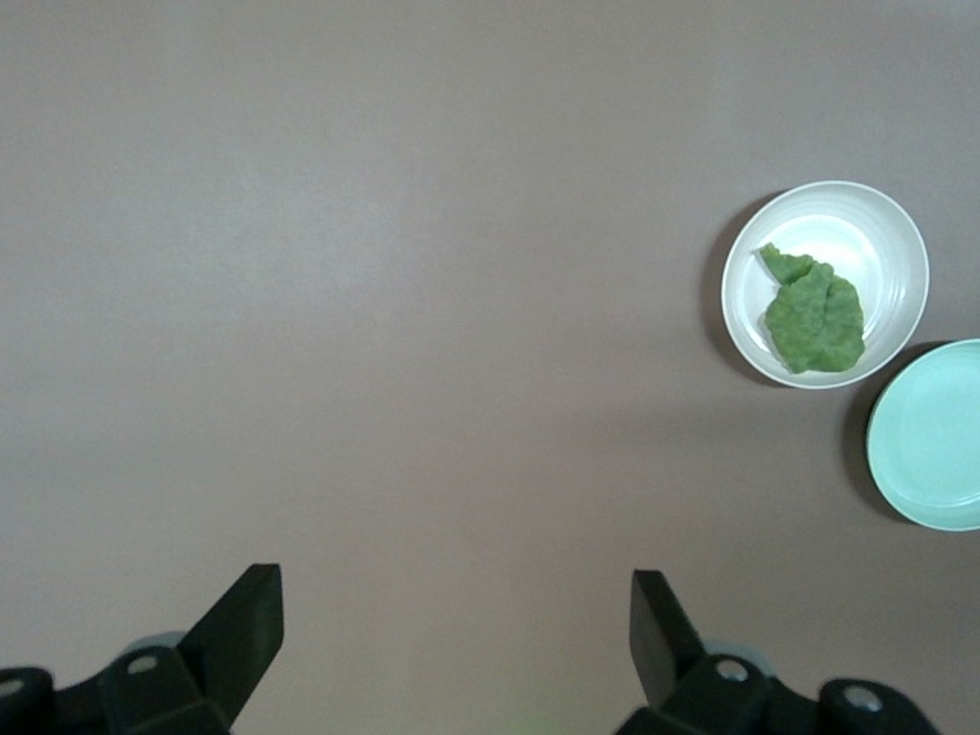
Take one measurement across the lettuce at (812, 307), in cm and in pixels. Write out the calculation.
Physical size ≈ 11.2 cm
Edges: (811, 258), (814, 371)
Size in pixels = √((814 − 811)² + (371 − 258)²) = 113 px
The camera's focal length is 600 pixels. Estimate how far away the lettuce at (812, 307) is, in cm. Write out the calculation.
Depth = focal length × physical size / size in pixels = 600 × 11.2 / 113 = 59.5 cm
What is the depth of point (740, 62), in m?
0.557
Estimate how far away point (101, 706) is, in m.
0.100
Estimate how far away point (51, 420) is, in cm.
62.1
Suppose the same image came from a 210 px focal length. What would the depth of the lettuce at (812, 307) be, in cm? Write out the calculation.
Depth = focal length × physical size / size in pixels = 210 × 11.2 / 113 = 20.8 cm
